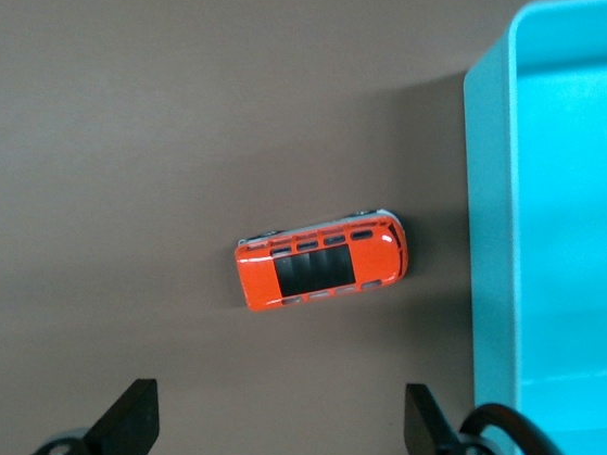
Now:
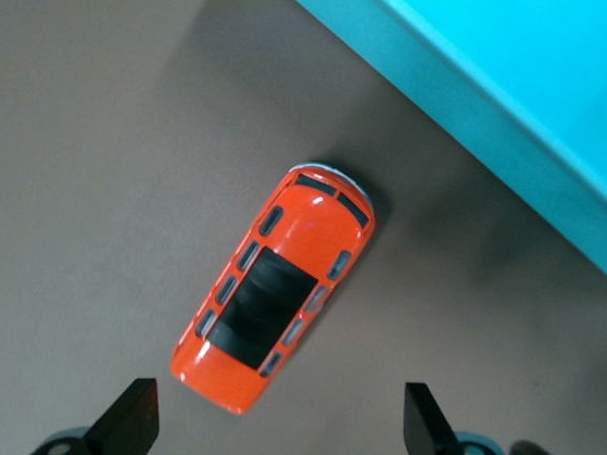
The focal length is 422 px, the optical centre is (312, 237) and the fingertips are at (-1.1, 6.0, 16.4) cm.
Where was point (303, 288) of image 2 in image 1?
[346, 280]
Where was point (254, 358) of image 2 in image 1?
[288, 290]
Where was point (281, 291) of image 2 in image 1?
[335, 272]
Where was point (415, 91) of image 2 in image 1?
[476, 229]
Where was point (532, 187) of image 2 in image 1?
[487, 329]
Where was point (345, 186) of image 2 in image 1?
[404, 247]
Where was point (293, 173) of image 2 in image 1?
[389, 219]
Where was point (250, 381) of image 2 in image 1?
[272, 298]
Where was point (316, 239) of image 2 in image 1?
[371, 262]
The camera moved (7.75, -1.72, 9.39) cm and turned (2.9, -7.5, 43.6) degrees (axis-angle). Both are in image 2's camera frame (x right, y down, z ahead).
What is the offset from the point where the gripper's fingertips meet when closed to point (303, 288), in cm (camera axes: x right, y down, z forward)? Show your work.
Match in image 1: (346, 280)
Lens distortion: small
Without the rotation = (346, 280) rotated by (-2.9, 7.5, -43.6) degrees = (426, 244)
Disparity in x = 426 − 303 = 123 px
Pixels from centre = 426 − 312 = 114 px
Depth = (focal length × move right − pixels from centre × move ahead) ÷ disparity = (422 × 7.75 − 114 × 9.39) ÷ 123 = (3270.5 − 1070.46) ÷ 123 = 2200.04 ÷ 123 = 17.9 cm
Right of the camera = (x − centre x) × depth ÷ focal length = (303 − 312) × 17.9 ÷ 422 = -0.4 cm
Down from the camera = (y − centre y) × depth ÷ focal length = (288 − 237) × 17.9 ÷ 422 = 2.2 cm
Offset = (right, down, depth) − fingertips = (-0.4, 2.2, 17.9) − (-1.1, 6.0, 16.4) = (0.7, -3.8, 1.5) cm
Would the fingertips close on that exact spot? no
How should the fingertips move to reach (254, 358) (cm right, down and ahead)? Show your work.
Match in image 1: (288, 290)
Lens distortion: small
Without the rotation = (288, 290) rotated by (-2.9, 7.5, -43.6) degrees = (390, 292)
Disparity in x = 390 − 254 = 136 px
Pixels from centre = 390 − 312 = 78 px
Depth = (focal length × move right − pixels from centre × move ahead) ÷ disparity = (422 × 7.75 − 78 × 9.39) ÷ 136 = (3270.5 − 732.42) ÷ 136 = 2538.08 ÷ 136 = 18.7 cm
Right of the camera = (x − centre x) × depth ÷ focal length = (254 − 312) × 18.7 ÷ 422 = -2.6 cm
Down from the camera = (y − centre y) × depth ÷ focal length = (358 − 237) × 18.7 ÷ 422 = 5.4 cm
Offset = (right, down, depth) − fingertips = (-2.6, 5.4, 18.7) − (-1.1, 6.0, 16.4) = (-1.5, -0.6, 2.3) cm
Would the fingertips close on that exact spot? no
